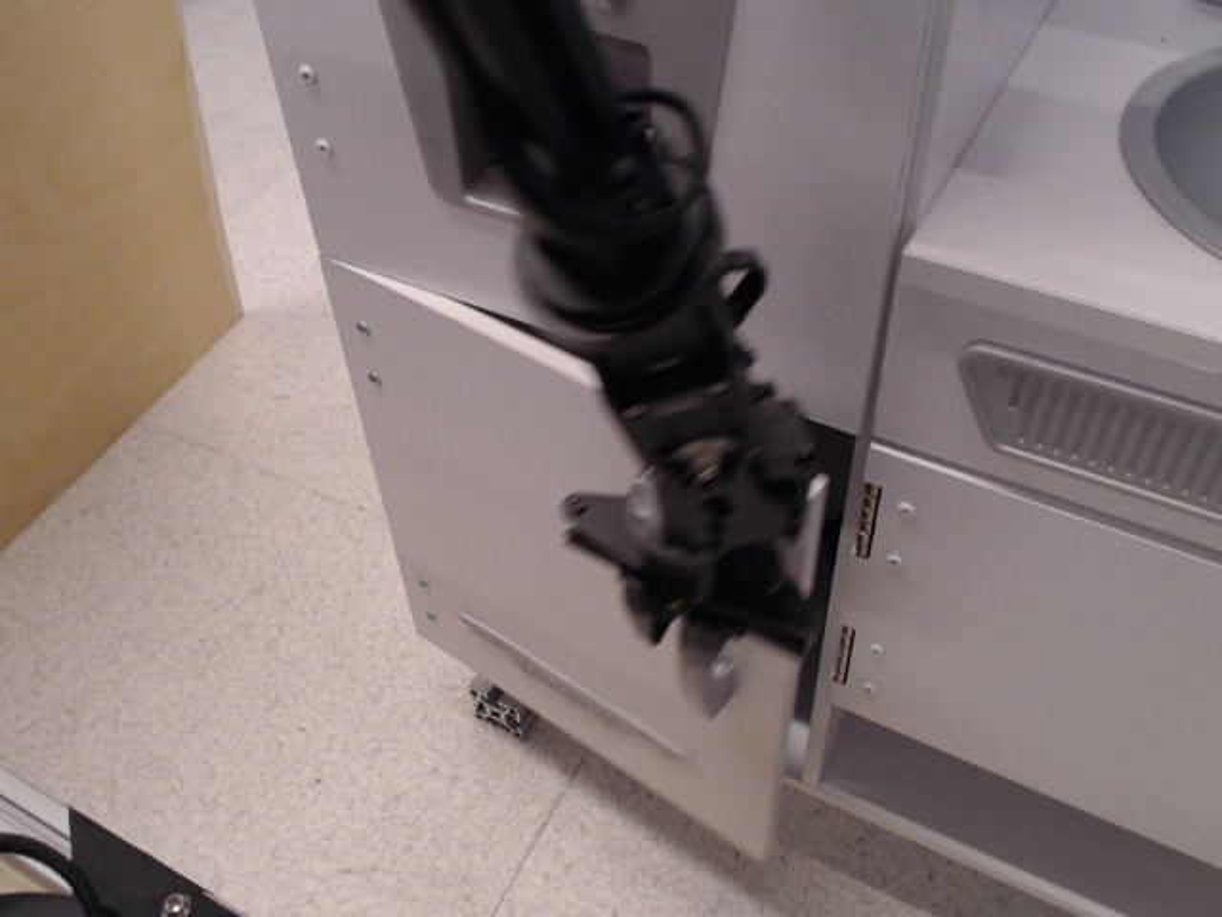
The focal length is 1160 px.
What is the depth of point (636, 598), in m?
0.434
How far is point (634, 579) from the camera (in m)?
0.430
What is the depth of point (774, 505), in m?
0.337
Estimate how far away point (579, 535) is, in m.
0.443
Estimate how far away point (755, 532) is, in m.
0.350
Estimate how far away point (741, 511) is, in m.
0.335
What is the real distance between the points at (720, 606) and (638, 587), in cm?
3.5
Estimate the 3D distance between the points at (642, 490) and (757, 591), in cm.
6.2
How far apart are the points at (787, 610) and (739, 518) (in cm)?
7.9
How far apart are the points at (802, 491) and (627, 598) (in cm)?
11.3
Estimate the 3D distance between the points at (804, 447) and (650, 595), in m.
0.108
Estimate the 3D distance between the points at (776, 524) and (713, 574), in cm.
4.9
